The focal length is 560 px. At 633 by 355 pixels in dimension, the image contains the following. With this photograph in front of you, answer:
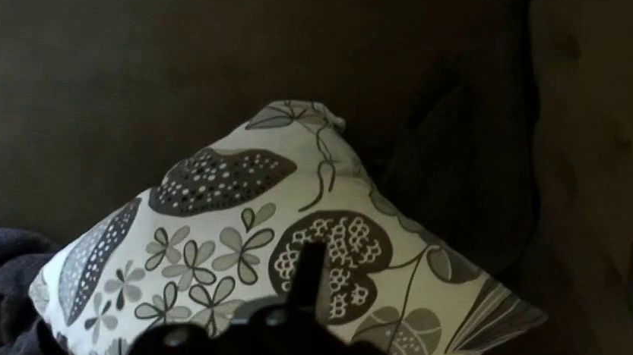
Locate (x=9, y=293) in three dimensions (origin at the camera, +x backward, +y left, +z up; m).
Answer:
(-0.691, 0.356, -0.136)

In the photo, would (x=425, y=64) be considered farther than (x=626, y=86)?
Yes

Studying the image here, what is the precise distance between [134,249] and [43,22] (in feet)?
0.999

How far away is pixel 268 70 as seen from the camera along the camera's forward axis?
69.6 centimetres

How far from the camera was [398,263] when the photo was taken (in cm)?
53.5

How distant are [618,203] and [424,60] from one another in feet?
0.939

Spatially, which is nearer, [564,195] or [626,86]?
[626,86]

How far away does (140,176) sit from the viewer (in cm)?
73.5

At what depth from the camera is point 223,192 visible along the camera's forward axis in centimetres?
55.8

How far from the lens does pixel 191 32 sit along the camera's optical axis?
2.241ft

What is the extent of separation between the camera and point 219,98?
2.316ft

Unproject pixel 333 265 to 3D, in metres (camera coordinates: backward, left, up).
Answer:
(-0.522, -0.016, -0.083)

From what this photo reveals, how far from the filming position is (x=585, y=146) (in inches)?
24.37

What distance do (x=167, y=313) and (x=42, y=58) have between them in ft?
1.179

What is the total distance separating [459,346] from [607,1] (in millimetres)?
377

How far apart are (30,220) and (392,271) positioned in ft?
1.596

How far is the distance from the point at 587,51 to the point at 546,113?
12.8cm

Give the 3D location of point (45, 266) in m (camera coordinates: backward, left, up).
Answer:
(-0.675, 0.309, -0.103)

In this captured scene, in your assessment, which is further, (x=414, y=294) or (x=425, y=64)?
(x=425, y=64)

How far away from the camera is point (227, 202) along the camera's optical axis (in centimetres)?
54.9

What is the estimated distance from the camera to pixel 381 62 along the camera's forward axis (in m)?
0.694
